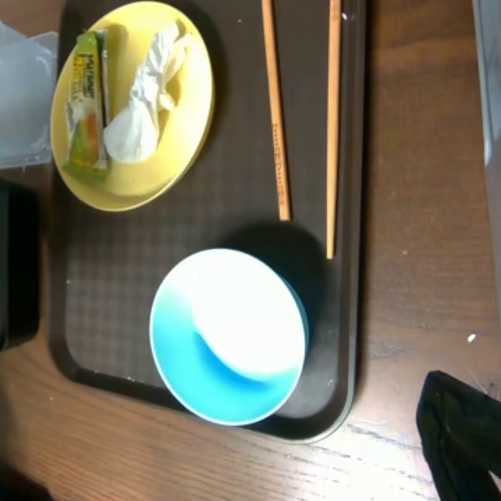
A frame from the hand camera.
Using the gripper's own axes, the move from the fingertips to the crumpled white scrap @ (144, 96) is 3.8 cm to the left, 3.1 cm up and 31.4 cm forward.
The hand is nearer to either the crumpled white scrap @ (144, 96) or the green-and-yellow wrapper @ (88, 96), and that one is the crumpled white scrap.
